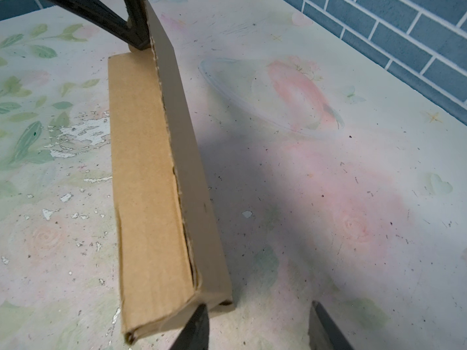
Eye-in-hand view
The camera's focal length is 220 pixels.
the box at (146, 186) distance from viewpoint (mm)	123
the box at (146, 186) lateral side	left
